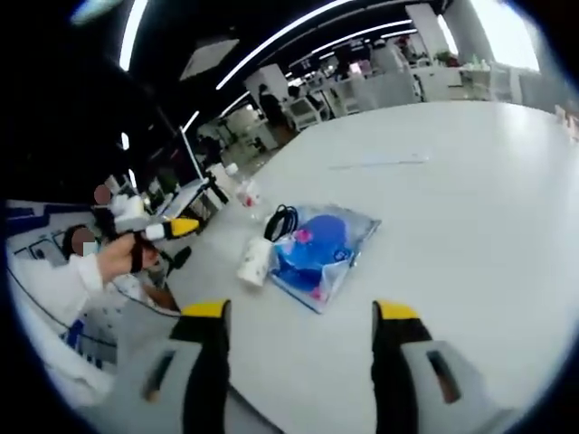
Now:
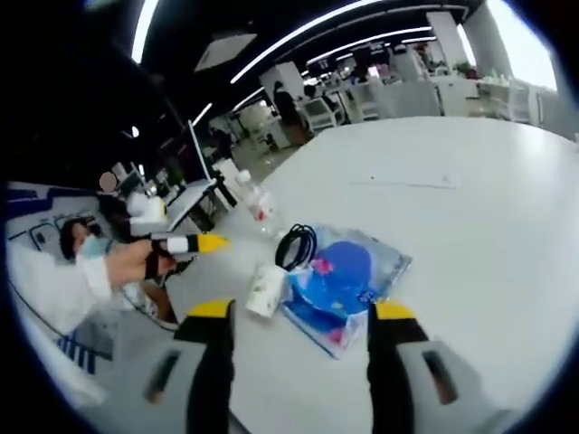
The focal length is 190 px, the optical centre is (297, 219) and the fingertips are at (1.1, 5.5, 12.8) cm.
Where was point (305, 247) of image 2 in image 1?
[288, 224]
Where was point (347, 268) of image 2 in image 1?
[325, 235]
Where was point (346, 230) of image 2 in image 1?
[323, 205]
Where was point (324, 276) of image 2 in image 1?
[305, 244]
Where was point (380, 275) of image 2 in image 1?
[353, 237]
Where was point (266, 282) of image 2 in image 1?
[254, 253]
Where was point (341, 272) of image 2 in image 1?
[319, 239]
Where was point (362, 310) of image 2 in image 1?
[336, 262]
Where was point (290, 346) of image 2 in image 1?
[279, 309]
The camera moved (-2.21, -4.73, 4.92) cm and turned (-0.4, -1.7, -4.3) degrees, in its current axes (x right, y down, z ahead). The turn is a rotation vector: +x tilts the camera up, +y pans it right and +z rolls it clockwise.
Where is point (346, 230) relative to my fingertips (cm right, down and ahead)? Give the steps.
Same point in image 1: (323, 205)
Lens distortion: small
Corrected for the turn = (323, 205) rotated by (0.4, 1.7, 4.3) degrees = (330, 206)
Shift in y = 206 - 230 = -24 px
Pixels from centre = 206 - 219 = -13 px
Depth = (focal length × move down - pixels from centre × move ahead) / shift = (190 × (-4.73) - (-13) × 4.92) / (-24) = (-898.7 - (-63.96)) / (-24) = -834.74 / (-24) = 34.8 cm
Right of the camera ≈ 9.1 cm
Down from the camera ≈ 1.9 cm
From the fingertips = (right, down, depth) - fingertips = (9.1, 1.9, 34.8) - (1.1, 5.5, 12.8) = (8.0, -3.6, 22.0) cm
Would the fingertips close on that exact spot? no
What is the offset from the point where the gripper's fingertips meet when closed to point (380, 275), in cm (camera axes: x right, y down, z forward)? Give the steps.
Same point in image 1: (353, 237)
Lens distortion: too large to triangulate
Estimated depth ≈ 25.7 cm
Right of the camera ≈ 12.5 cm
Down from the camera ≈ 8.3 cm
From the fingertips = (right, down, depth) - fingertips = (12.5, 8.3, 25.7) - (1.1, 5.5, 12.8) = (11.4, 2.8, 12.9) cm
Would the fingertips close on that exact spot? no
